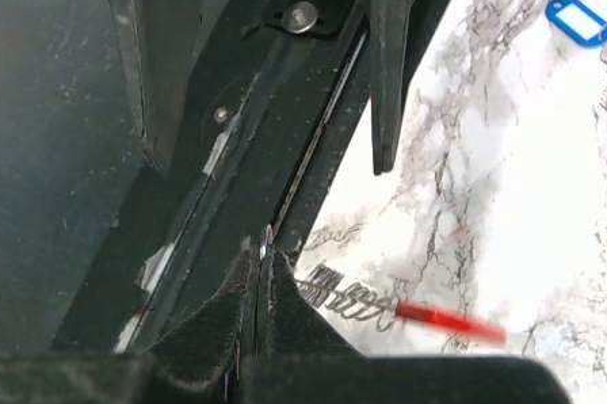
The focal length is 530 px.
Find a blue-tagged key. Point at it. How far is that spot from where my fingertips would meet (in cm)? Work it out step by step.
Where the fingertips would meet: pixel (264, 264), depth ≈ 14.9 cm
Blue-tagged key: pixel (568, 14), depth ≈ 35.8 cm
Forward = object depth - fingertip depth = 35.8 - 14.9 = 20.9 cm
Right of the fingertips ≈ 19.7 cm
Down from the fingertips ≈ -14.2 cm
Distance = sqrt(forward^2 + right^2 + down^2) = sqrt(20.9^2 + 19.7^2 + (-14.2)^2) = 32.0 cm
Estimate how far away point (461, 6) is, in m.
0.391
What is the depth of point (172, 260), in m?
0.387
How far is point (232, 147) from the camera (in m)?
0.407
